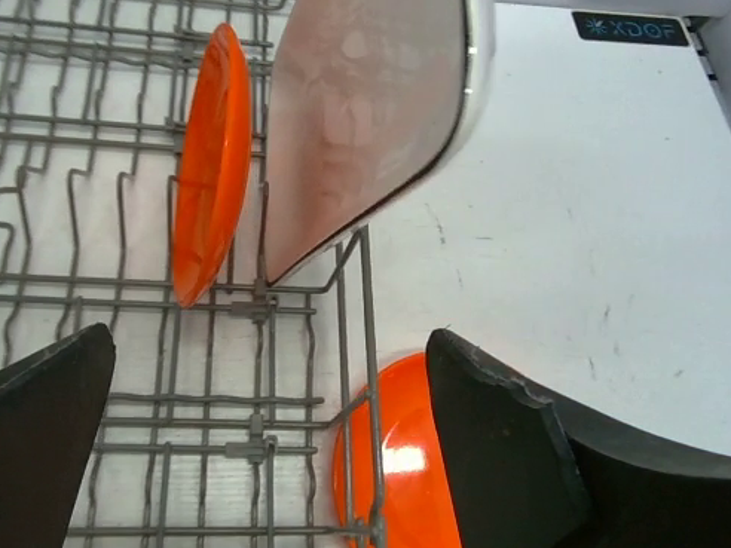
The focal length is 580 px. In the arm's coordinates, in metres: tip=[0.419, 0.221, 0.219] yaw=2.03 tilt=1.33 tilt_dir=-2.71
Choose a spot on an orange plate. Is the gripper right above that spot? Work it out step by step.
Orange plate: at (214, 162)
Going straight down, the gripper lands at: (241, 456)
Gap right in the image ≈ -0.022 m
Gap up in the image ≈ 0.115 m
Image right, in the arm's axes = (cos(yaw), sin(yaw)) = (cos(2.03), sin(2.03)) = (-0.443, 0.896)
Image up, in the arm's axes = (-sin(yaw), cos(yaw)) = (-0.896, -0.443)
Move = gap right × image right + gap up × image up = -0.022 × (-0.443, 0.896) + 0.115 × (-0.896, -0.443) = (-0.093, -0.071) m
Goal = tip + move = (0.419, 0.221) + (-0.093, -0.071) = (0.326, 0.150) m
Distance to move = √((-0.093)² + (-0.071)²) = 0.117 m
Lined up (within 0.02 m)? 0.117 ≥ 0.02, so no
